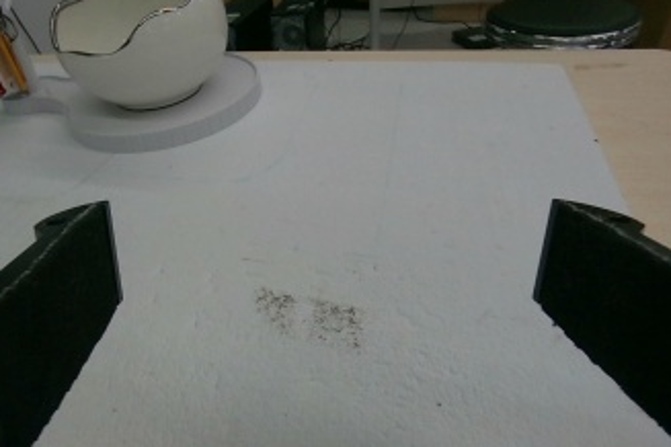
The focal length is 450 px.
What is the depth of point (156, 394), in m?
0.18
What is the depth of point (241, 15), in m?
1.63
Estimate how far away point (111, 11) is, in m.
0.38
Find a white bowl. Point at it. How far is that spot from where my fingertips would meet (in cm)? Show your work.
Where the fingertips would meet: pixel (314, 226), depth ~ 11.2 cm
White bowl: pixel (142, 29), depth ~ 29.4 cm
Forward = object depth - fingertip depth = 29.4 - 11.2 = 18.2 cm
Right of the fingertips ~ -9.9 cm
Down from the fingertips ~ -11.9 cm
Total distance = sqrt(forward**2 + right**2 + down**2) = sqrt(18.2**2 + (-9.9)**2 + (-11.9)**2) = 23.9 cm
